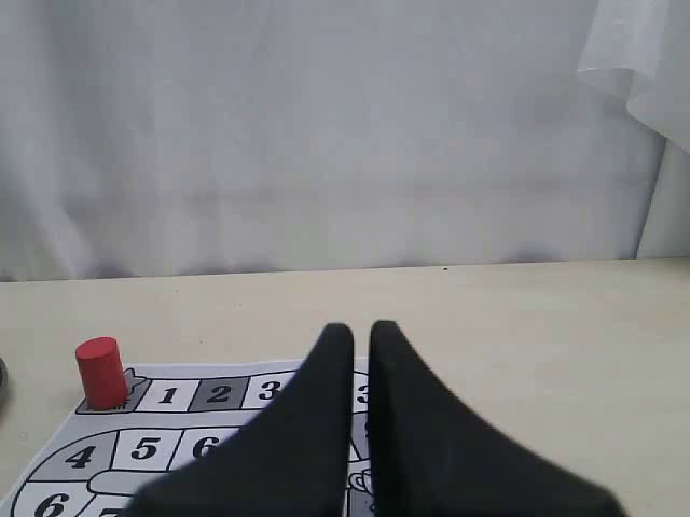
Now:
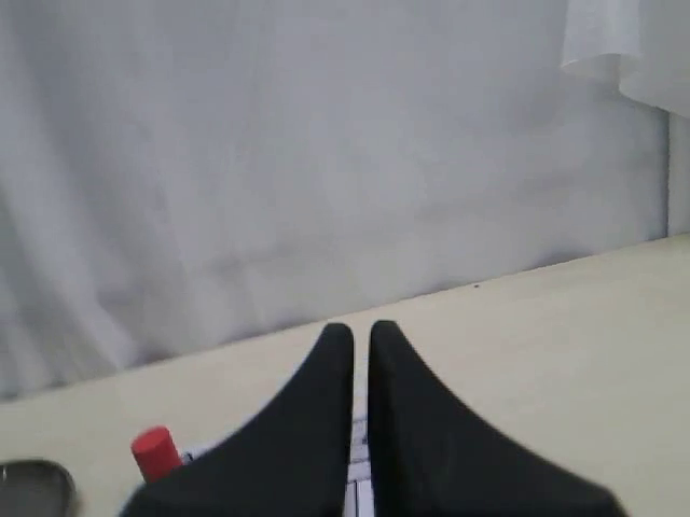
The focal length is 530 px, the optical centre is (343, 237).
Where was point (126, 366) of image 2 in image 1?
[80, 274]
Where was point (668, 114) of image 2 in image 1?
[666, 142]
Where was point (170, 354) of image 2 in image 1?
[127, 273]
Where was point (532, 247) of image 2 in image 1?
[506, 242]
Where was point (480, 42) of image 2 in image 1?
[505, 27]
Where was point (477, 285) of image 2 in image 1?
[446, 269]
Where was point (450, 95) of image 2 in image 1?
[463, 73]
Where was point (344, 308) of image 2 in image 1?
[310, 264]
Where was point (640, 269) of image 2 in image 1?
[603, 284]
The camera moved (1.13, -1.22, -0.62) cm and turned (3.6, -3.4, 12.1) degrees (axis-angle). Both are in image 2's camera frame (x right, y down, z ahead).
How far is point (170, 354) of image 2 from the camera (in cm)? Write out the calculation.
Match in image 1: (127, 273)
Lens distortion: small
Without the rotation = (127, 273) rotated by (-3.6, 3.4, -12.1) degrees = (176, 346)
Parallax in y = 346 - 354 = -8 px, too small to triangulate
Estimated depth ~ 74.8 cm
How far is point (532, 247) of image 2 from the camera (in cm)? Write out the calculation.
Match in image 1: (506, 242)
Lens distortion: small
Without the rotation = (506, 242) rotated by (-3.6, 3.4, -12.1) degrees = (542, 237)
Parallax in x = 542 - 532 = 10 px
Pixels from centre = 542 - 343 = 199 px
Depth = (focal length * move right - pixels from centre * move ahead) / parallax = (530 * 1.13 - 199 * (-0.62)) / 10 = (598.9 - (-123.38)) / 10 = 722.28 / 10 = 72.2 cm
